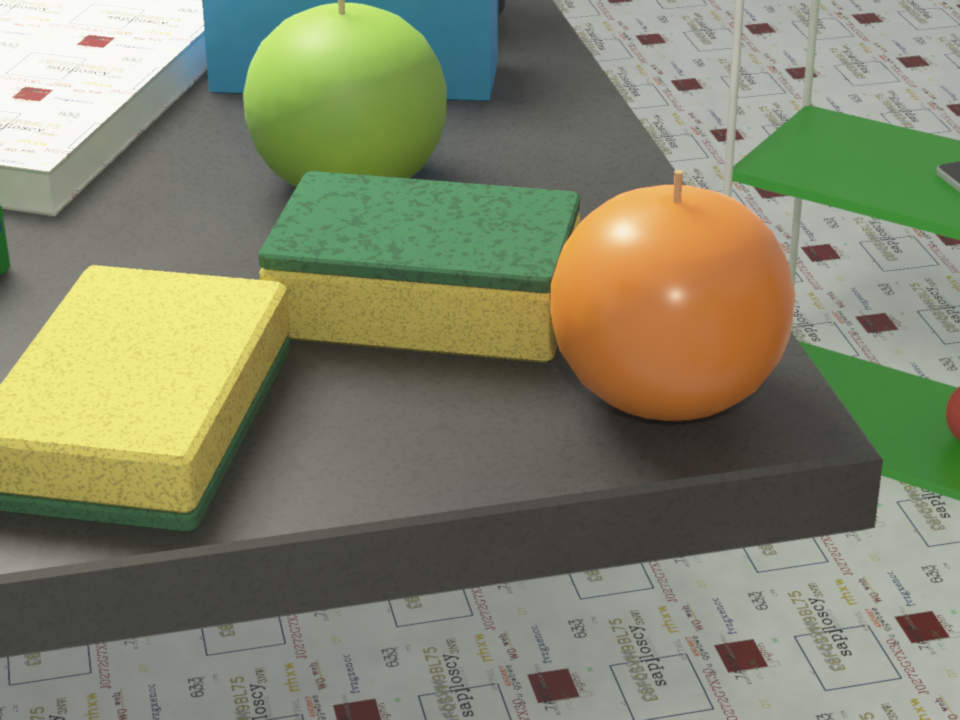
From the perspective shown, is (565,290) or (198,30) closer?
(565,290)

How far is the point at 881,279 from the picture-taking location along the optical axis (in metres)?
2.390

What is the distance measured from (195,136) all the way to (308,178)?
0.407 ft

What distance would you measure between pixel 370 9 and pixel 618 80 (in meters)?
2.180

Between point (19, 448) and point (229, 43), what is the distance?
306 mm

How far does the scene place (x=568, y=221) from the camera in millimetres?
679

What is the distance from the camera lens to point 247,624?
72.53 inches

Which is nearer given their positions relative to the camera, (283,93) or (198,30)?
(283,93)

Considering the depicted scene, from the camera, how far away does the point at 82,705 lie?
5.736 ft

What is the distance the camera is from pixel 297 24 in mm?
738

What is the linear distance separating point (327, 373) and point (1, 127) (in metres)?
0.205

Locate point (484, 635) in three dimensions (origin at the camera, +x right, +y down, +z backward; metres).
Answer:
(0.004, 0.251, -1.827)

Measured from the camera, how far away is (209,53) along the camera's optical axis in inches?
33.17

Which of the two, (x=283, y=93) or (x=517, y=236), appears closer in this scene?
(x=517, y=236)

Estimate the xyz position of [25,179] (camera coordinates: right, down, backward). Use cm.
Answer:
(-17.1, -6.8, -75.4)

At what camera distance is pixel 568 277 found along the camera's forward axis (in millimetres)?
611

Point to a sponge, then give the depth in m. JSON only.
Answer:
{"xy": [421, 264], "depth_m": 0.654}

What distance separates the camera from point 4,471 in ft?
1.917
